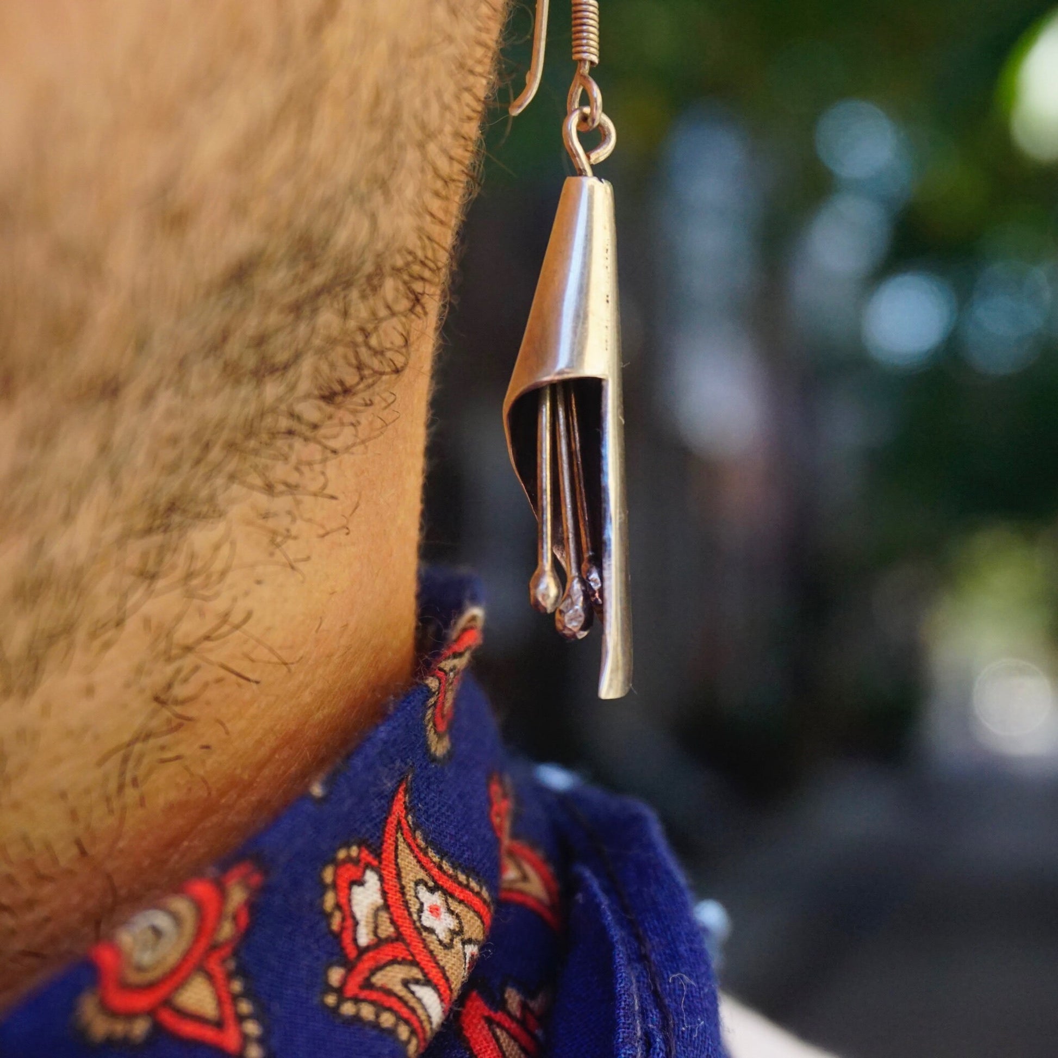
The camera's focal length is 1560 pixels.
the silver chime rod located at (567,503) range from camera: 117 mm
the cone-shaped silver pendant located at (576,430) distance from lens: 118 mm
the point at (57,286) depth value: 94 mm
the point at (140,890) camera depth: 102 mm
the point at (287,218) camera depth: 99 mm
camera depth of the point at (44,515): 97 mm
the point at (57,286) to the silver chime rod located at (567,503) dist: 41 mm
